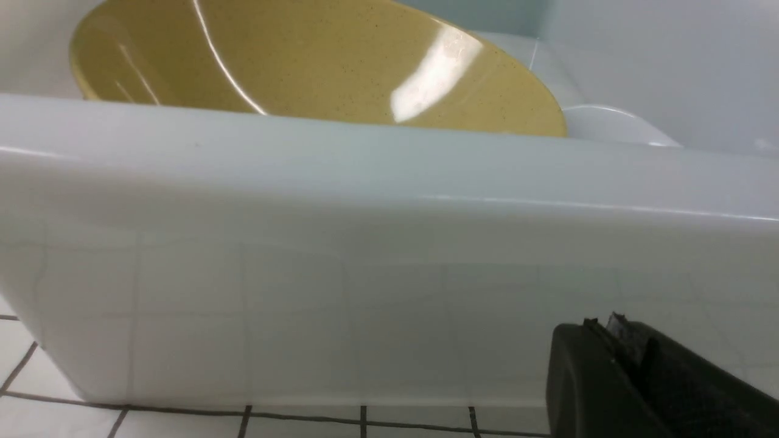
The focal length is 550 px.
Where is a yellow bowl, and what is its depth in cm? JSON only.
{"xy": [361, 61], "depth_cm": 33.9}
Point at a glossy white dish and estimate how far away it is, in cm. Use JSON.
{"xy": [250, 262], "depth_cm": 14.2}
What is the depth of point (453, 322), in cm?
16.9
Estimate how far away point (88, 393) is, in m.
0.211
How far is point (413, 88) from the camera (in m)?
0.336
